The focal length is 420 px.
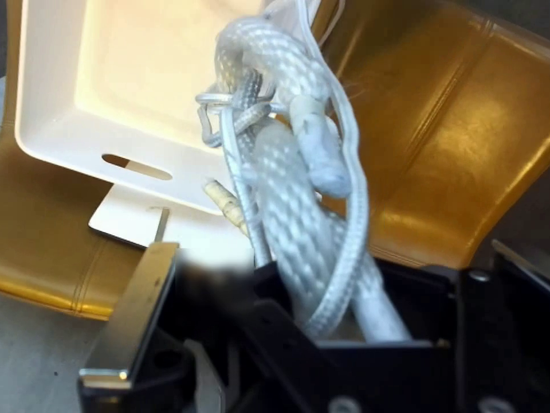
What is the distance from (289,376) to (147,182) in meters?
0.50

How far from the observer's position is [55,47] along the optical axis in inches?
20.17

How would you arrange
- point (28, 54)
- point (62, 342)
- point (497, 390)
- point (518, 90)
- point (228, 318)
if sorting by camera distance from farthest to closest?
point (518, 90), point (62, 342), point (28, 54), point (228, 318), point (497, 390)

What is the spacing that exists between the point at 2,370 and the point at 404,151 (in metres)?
0.67

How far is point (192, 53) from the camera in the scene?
594 mm

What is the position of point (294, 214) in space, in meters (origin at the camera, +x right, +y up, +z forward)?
(0.006, -0.003, 0.136)

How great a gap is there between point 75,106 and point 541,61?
27.99 inches

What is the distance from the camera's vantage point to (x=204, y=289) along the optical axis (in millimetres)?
120

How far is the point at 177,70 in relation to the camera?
60.7cm

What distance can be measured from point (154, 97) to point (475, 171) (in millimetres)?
544

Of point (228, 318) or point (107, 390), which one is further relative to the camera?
point (228, 318)

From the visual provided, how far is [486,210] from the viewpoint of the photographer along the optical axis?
2.557 ft

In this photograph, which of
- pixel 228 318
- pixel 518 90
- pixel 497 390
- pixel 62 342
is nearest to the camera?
pixel 497 390

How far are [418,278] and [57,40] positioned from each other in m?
0.55

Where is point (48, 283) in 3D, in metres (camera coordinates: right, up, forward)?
(-0.263, -0.090, 0.472)

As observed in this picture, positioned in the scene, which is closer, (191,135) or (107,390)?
(107,390)

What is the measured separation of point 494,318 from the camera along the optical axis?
9.8 cm

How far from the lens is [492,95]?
26.93 inches

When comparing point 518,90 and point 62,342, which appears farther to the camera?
point 518,90

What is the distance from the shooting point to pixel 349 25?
2.008ft

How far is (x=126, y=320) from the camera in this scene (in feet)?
0.33

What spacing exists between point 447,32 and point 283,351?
0.67m

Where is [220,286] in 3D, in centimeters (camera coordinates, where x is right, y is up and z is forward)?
(-1.6, -2.3, 11.9)
